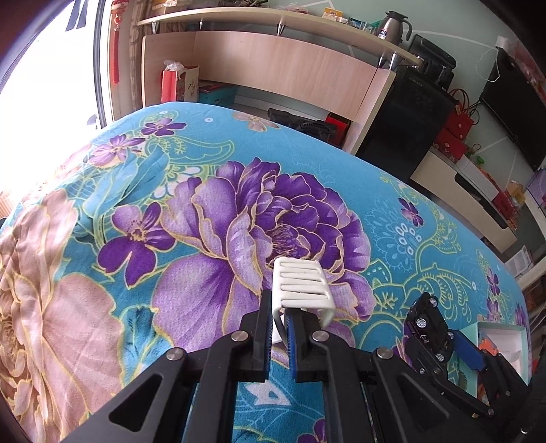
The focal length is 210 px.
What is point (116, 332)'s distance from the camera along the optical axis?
0.319 feet

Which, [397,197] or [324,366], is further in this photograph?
[397,197]

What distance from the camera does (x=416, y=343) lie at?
0.13m

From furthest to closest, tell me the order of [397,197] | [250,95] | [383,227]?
[250,95]
[397,197]
[383,227]

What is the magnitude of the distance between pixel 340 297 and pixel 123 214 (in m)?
0.19

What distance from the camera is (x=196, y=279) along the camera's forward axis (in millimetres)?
135

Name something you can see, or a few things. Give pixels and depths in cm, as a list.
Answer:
- white slotted clip (302,285): 11.6 cm
- floral bedspread (102,239): 12.5 cm

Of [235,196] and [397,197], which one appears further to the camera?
[397,197]

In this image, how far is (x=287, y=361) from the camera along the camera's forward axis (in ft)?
0.39

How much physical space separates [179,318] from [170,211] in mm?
90

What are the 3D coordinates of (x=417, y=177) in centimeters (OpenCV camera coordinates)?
(85.3, -38.6, 102.8)

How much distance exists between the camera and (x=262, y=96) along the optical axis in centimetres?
127.1

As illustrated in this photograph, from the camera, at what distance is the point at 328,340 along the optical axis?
0.243 ft

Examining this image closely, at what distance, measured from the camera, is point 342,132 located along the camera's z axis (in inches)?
44.32

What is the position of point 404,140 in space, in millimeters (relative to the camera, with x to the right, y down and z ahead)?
(692, -542, 894)

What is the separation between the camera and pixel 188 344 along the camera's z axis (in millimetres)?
110

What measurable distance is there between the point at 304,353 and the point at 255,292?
7.5cm

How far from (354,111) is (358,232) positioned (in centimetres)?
119.3
